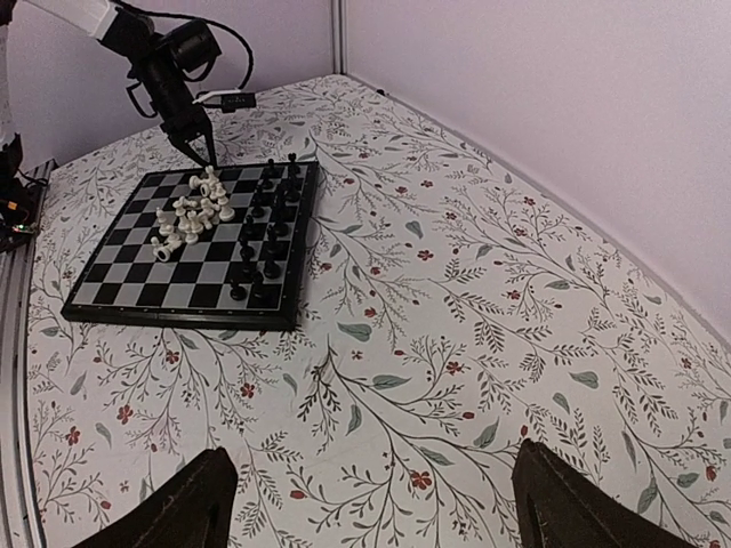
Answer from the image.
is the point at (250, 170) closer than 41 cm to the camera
No.

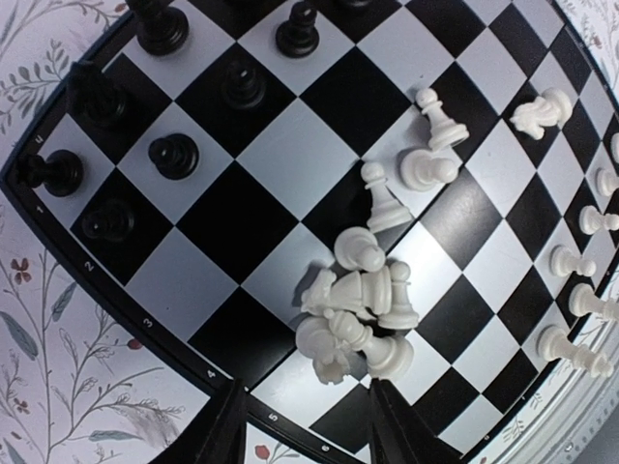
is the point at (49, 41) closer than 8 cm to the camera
No.

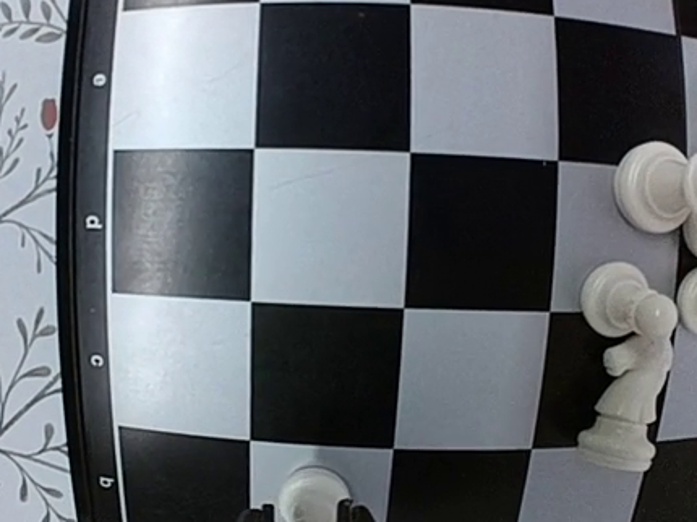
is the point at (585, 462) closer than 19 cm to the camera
Yes.

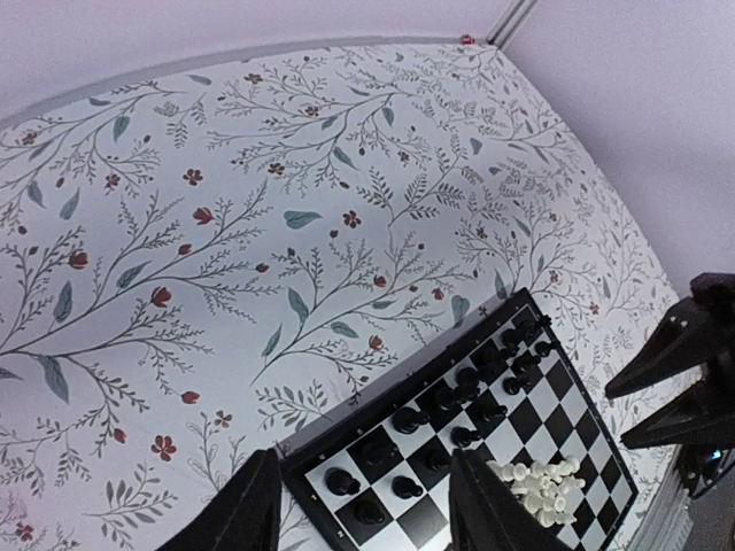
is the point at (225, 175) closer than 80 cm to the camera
Yes.

